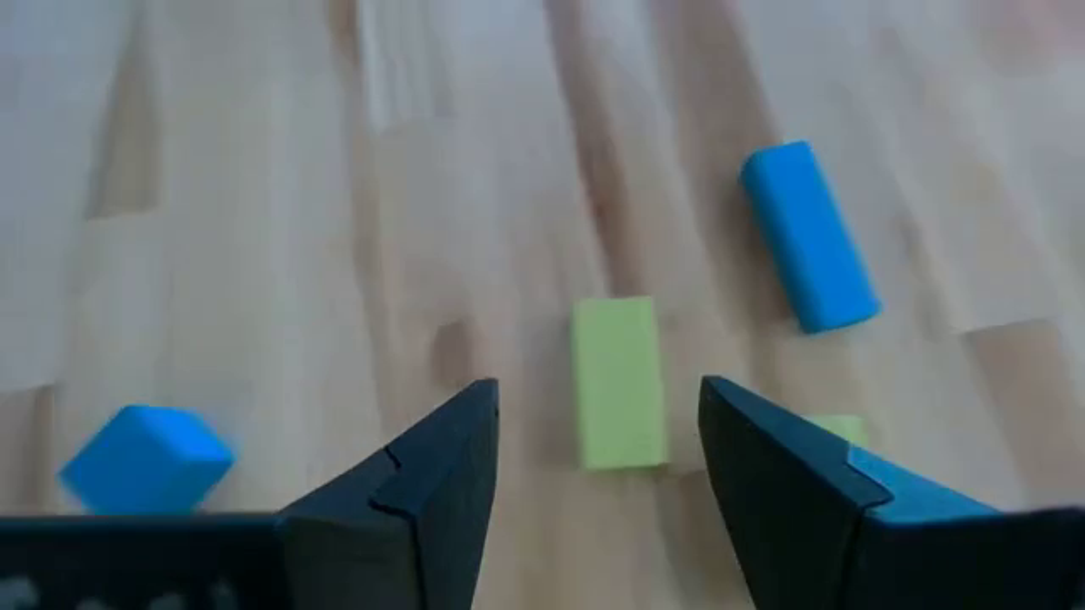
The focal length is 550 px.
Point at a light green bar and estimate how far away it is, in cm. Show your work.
Location: (617, 382)
Opposite edges: (611, 298), (625, 469)
Size in the image = √((625 − 611)² + (469 − 298)²) = 172 px
Actual size ≈ 6.1 cm
Distance = focal length × actual size ÷ size in the image = 550 × 6.1 ÷ 172 = 19.5 cm
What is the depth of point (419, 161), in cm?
23.8
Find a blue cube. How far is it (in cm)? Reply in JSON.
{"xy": [146, 458], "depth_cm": 17.6}
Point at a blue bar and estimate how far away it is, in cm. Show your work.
Location: (811, 236)
Opposite edges: (770, 147), (844, 325)
Size in the image = √((844 − 770)² + (325 − 147)²) = 193 px
Actual size ≈ 7.5 cm
Distance = focal length × actual size ÷ size in the image = 550 × 7.5 ÷ 193 = 21.4 cm
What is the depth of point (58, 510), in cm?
20.1
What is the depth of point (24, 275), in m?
0.23
